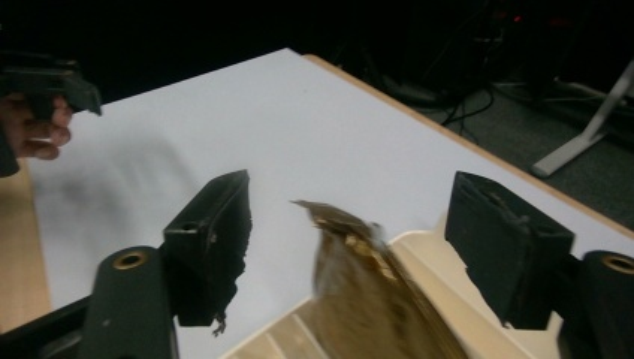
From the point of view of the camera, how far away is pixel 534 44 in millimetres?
1731

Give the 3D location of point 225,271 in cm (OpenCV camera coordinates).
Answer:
(-2.3, 2.3, 8.2)

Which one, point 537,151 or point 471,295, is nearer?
point 471,295

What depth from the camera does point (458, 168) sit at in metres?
0.420

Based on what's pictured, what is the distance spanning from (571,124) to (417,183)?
5.449 feet

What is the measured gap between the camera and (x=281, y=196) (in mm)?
392

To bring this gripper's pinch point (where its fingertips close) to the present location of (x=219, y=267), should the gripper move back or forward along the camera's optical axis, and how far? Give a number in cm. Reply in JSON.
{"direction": "back", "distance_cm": 3.4}

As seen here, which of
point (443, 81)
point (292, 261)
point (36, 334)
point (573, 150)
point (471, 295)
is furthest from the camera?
point (443, 81)

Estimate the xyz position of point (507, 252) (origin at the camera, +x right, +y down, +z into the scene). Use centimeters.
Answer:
(4.4, 1.6, 7.4)

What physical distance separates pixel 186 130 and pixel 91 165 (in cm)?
13.4

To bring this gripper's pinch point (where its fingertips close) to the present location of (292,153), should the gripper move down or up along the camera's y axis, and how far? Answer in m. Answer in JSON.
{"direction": "up", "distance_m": 0.046}

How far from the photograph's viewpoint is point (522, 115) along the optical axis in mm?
1647

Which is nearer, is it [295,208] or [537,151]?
[295,208]

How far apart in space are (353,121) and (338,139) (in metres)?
0.052

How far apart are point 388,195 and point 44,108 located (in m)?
0.359

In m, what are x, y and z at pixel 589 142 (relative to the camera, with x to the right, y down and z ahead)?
(1.203, -0.165, 1.411)

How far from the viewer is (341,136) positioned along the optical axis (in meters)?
0.477

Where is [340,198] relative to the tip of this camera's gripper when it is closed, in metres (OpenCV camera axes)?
(0.020, 0.013, 0.276)

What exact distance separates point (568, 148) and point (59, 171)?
5.686 feet

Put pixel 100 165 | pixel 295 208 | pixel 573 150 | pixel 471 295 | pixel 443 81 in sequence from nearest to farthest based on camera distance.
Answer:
1. pixel 471 295
2. pixel 295 208
3. pixel 100 165
4. pixel 573 150
5. pixel 443 81

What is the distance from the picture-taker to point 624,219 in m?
1.171

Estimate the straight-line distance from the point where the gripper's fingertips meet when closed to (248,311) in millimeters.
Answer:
220

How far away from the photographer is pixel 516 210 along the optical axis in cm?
7.5

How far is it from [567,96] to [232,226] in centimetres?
215.1

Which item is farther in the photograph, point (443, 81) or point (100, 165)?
point (443, 81)

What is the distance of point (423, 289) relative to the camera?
24.1 centimetres

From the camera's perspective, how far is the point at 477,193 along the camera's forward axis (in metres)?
0.085
